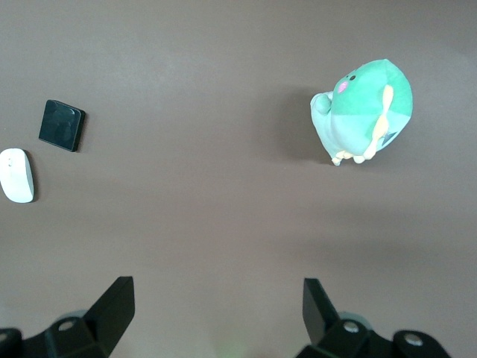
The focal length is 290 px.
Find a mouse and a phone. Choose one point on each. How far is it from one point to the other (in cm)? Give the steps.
Mouse: pixel (17, 175), depth ≈ 57.9 cm
Phone: pixel (61, 125), depth ≈ 56.0 cm
Difference in the image plane ≈ 14.1 cm
Depth difference = 57.9 - 56.0 = 1.9 cm
Total distance = √(difference in the image plane² + depth difference²) = √(14.1² + 1.9²) = 14.2 cm
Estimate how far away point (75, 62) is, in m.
0.551
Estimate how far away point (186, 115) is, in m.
0.556
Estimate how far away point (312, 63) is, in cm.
52.5
